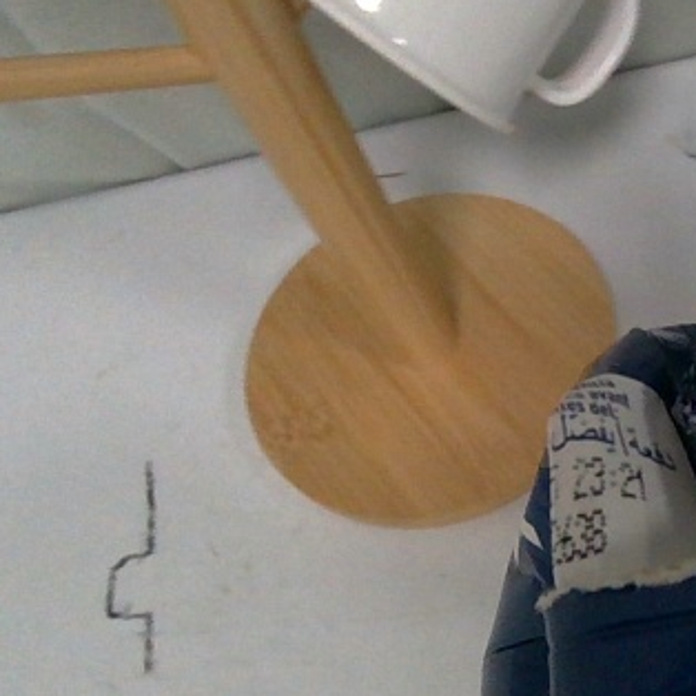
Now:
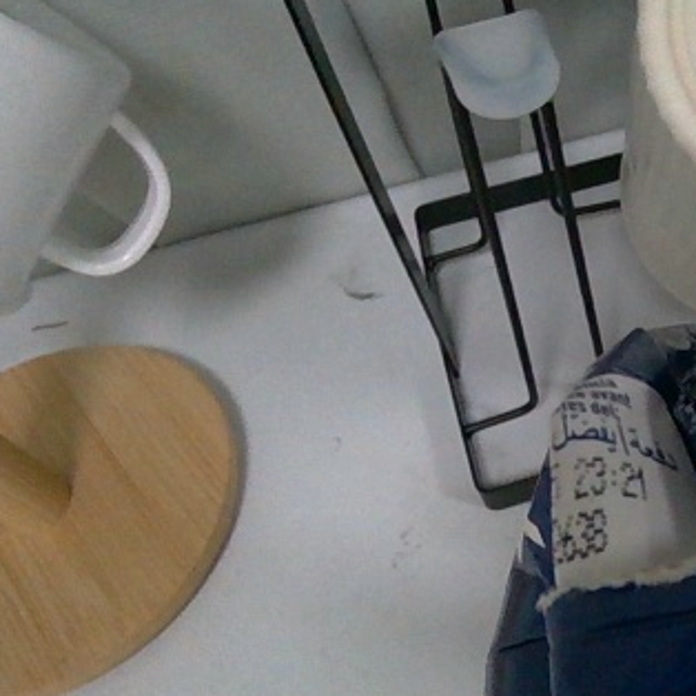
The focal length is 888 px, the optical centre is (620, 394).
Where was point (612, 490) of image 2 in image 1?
moved
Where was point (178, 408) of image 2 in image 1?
[549, 256]
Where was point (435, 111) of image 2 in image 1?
out of view
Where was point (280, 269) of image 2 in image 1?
[614, 129]
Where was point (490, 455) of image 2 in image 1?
out of view
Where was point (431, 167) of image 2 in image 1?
out of view
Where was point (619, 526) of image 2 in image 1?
moved
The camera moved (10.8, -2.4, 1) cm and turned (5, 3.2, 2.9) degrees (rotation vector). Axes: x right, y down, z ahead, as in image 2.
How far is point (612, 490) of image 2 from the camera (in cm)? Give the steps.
Match in image 1: it moved, so can't triangulate
Depth ~ 6.4 cm
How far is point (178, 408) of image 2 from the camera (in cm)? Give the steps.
Match in image 1: (549, 256)
Lens distortion: small
Corrected for the turn = (549, 256) rotated by (-5, -3.2, -2.9) degrees = (495, 339)
Disparity in x = 495 - 178 = 317 px
Pixels from centre = 495 - 620 = -125 px
Depth = (focal length * move right - pixels from centre * move ahead) / disparity = (888 * 10.8 - (-125) * 1) / 317 = (9590.4 - (-125)) / 317 = 9715.4 / 317 = 30.6 cm
